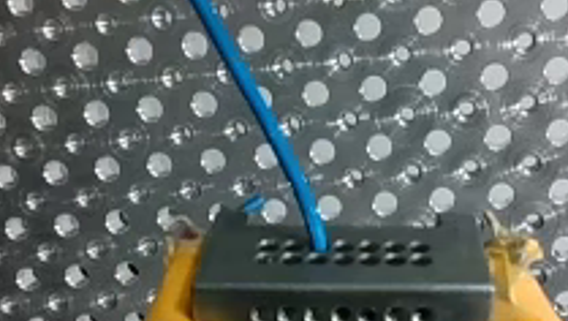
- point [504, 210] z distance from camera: 27.8 cm
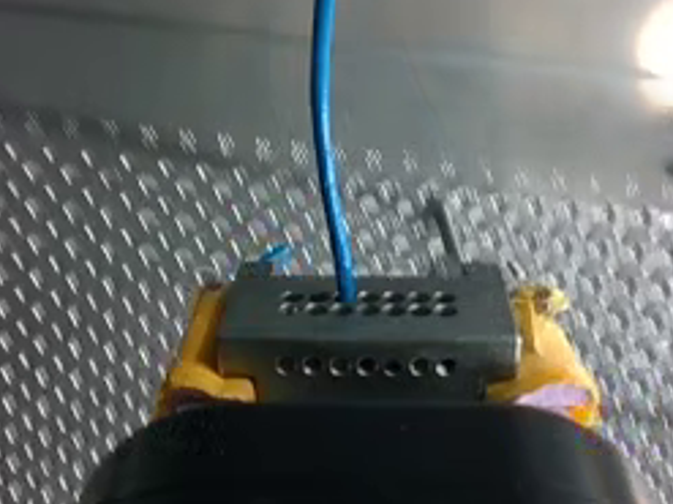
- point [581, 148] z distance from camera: 43.3 cm
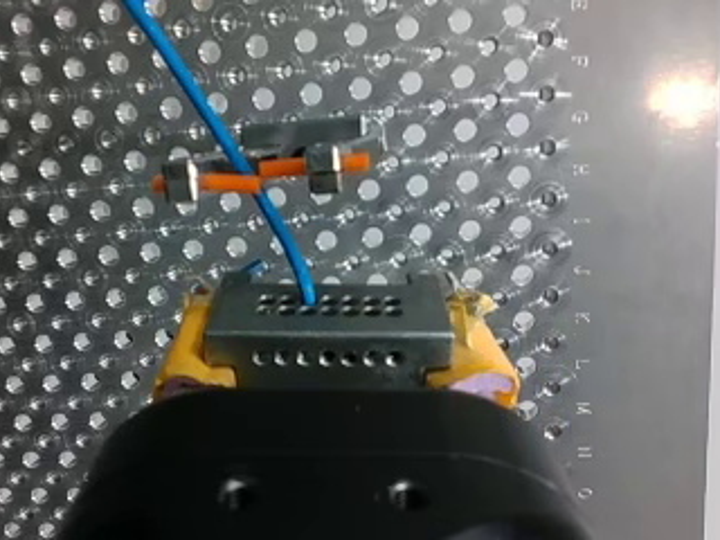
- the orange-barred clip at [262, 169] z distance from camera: 12.2 cm
